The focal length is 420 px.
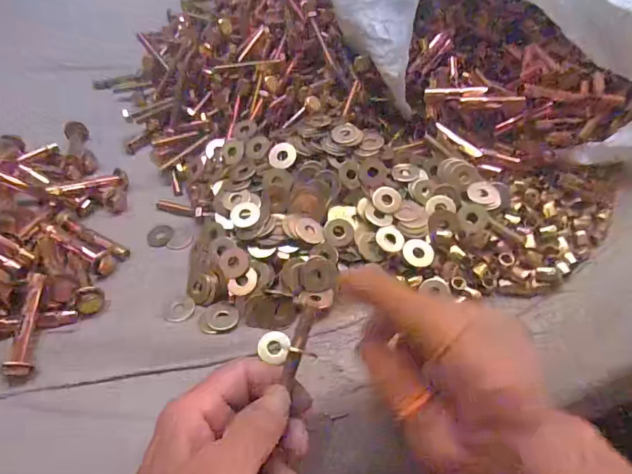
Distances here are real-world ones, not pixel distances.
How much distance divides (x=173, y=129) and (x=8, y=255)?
16.7 cm

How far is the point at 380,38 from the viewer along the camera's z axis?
33.8cm

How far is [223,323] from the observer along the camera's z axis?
0.277 m

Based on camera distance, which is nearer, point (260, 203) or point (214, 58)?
point (260, 203)

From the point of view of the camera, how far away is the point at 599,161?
32.5cm

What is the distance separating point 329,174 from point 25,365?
0.764ft

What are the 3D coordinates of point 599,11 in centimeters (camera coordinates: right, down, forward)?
(18.7, -14.9, 28.6)

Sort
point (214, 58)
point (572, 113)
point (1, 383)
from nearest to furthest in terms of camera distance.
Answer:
point (1, 383)
point (572, 113)
point (214, 58)

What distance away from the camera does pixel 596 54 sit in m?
0.299

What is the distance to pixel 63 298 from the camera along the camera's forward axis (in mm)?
279

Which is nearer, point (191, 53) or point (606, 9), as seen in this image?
point (606, 9)

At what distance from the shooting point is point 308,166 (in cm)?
31.0

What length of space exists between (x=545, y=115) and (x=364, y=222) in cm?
16.6

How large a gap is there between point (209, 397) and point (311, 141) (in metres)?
0.200

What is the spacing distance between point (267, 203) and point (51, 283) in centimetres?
15.5

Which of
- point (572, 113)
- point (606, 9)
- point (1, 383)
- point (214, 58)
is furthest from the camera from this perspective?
point (214, 58)

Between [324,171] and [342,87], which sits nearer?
[324,171]

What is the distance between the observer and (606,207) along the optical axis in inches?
12.72

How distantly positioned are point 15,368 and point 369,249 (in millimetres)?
236

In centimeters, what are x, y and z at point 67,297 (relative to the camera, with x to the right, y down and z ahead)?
(-16.8, 4.1, 28.0)

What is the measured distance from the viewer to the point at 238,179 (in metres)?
0.316

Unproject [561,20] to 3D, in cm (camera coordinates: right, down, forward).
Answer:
(16.8, -14.9, 29.6)

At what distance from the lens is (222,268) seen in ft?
0.947
